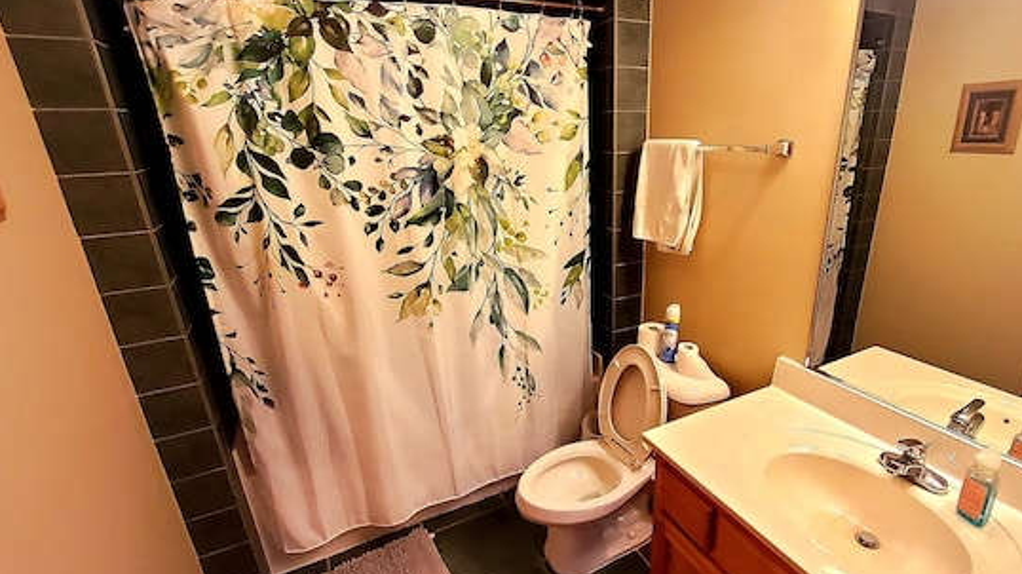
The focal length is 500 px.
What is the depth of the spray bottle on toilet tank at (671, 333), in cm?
181.8
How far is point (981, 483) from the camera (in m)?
0.99
